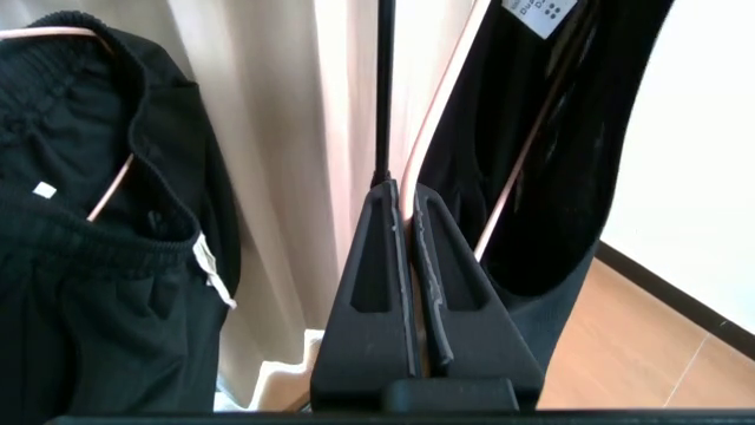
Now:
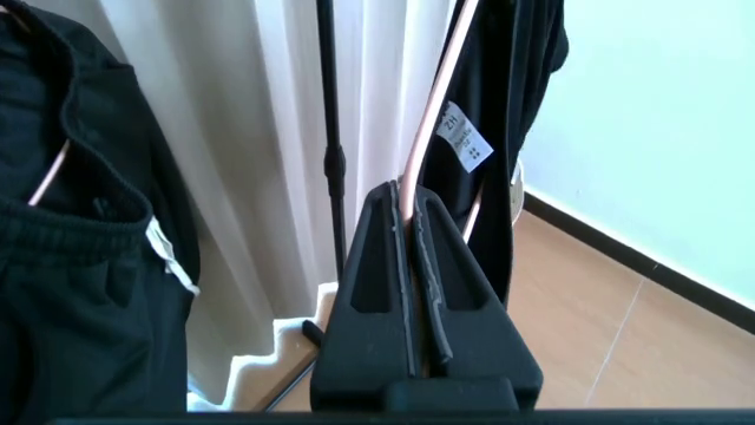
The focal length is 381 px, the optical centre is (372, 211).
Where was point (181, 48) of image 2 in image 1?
[244, 67]
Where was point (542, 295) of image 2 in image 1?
[587, 338]
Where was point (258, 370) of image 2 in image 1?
[286, 378]
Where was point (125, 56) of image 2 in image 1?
[194, 75]
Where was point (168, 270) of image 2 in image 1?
[209, 283]
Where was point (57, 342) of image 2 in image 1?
[99, 353]
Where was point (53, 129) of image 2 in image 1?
[121, 143]
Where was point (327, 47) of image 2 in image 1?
[384, 75]
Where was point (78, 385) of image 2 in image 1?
[113, 396]
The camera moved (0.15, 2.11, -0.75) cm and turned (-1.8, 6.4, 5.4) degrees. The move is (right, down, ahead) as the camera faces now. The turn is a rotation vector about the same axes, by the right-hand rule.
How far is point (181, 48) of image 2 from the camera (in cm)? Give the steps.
Match in image 1: (244, 67)
Lens distortion: small
With the camera's turn undone = (244, 67) rotated by (1.8, -6.4, -5.4) degrees = (178, 61)
Parallax in y = 61 - 48 = 13 px
Pixels from centre = 61 - 211 = -150 px
Depth = (focal length × move down - pixels from centre × move ahead) / parallax = (381 × 2.11 - (-150) × (-0.75)) / 13 = (803.91 - 112.5) / 13 = 691.41 / 13 = 53.2 cm
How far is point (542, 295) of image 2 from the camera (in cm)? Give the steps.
Match in image 1: (587, 338)
Lens distortion: small
With the camera's turn undone = (587, 338) rotated by (1.8, -6.4, -5.4) degrees = (542, 301)
Parallax in y = 301 - 295 = 6 px, too small to triangulate
Depth ≈ 138.2 cm
